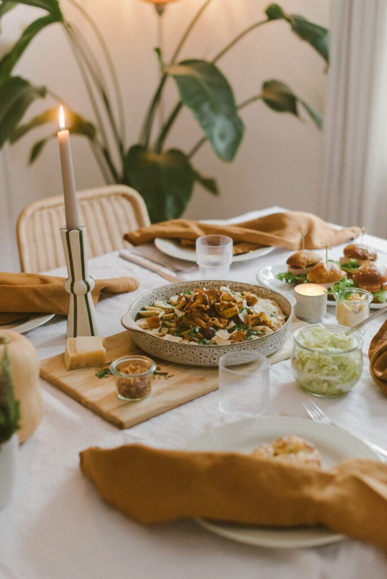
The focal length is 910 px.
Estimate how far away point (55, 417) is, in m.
1.351
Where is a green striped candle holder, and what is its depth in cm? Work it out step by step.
Location: (78, 284)
Opposite edges: (74, 230), (83, 335)
Size in the image = √((83 − 74)² + (335 − 230)²) = 105 px
True size ≈ 17.8 cm
Depth = focal length × true size ÷ size in the image = 910 × 17.8 ÷ 105 = 154.3 cm
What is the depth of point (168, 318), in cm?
152.4
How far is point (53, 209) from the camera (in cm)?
229.3
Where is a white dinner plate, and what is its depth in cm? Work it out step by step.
Location: (269, 432)
Opposite edges: (236, 539), (312, 421)
Size in the image = √((312 − 236)² + (539 − 421)²) = 140 px
True size ≈ 19.1 cm
Depth = focal length × true size ÷ size in the image = 910 × 19.1 ÷ 140 = 124.2 cm
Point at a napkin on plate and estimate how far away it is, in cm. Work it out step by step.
Location: (252, 232)
Opposite edges: (125, 234), (360, 230)
Size in the image = √((360 − 125)² + (234 − 230)²) = 235 px
True size ≈ 52.2 cm
Depth = focal length × true size ÷ size in the image = 910 × 52.2 ÷ 235 = 202.1 cm
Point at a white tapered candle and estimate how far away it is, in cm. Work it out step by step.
Location: (67, 174)
Opposite edges: (60, 106), (73, 228)
Size in the image = √((73 − 60)² + (228 − 106)²) = 123 px
True size ≈ 20.1 cm
Depth = focal length × true size ÷ size in the image = 910 × 20.1 ÷ 123 = 148.7 cm
